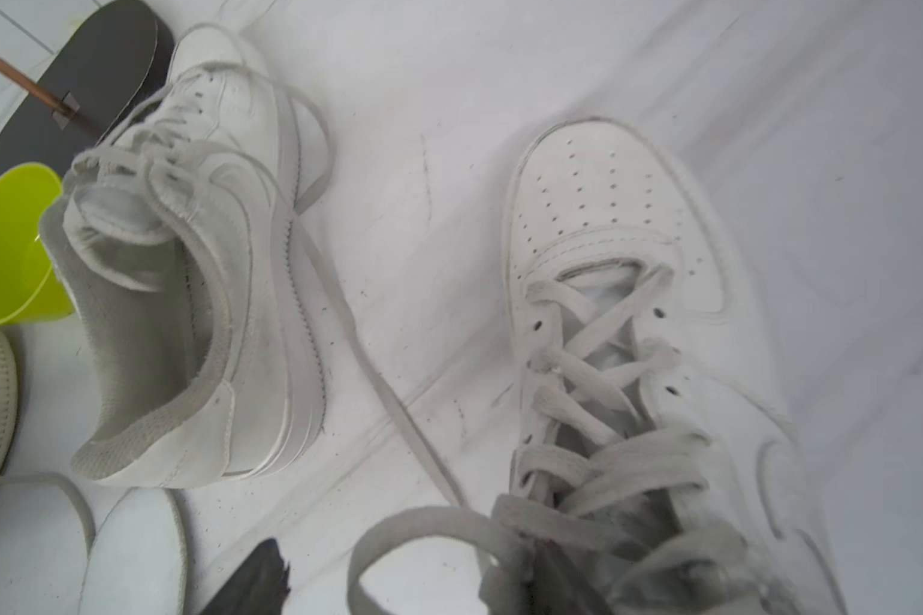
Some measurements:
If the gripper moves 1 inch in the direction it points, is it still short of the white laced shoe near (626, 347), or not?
yep
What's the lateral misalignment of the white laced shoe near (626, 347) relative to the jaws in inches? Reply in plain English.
2.7 inches to the right or so.
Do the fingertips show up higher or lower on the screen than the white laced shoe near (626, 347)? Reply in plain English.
In the picture, the fingertips appear lower than the white laced shoe near (626, 347).
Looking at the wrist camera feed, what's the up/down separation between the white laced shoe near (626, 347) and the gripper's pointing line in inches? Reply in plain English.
Moving 1.0 inches up aligns it.
